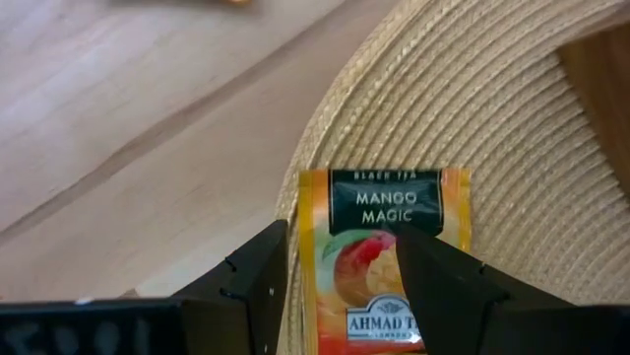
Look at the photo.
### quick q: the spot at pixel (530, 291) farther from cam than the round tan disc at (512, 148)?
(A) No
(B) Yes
A

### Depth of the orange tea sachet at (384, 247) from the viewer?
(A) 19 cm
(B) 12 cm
B

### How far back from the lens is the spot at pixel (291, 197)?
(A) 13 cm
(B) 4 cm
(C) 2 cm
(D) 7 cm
A

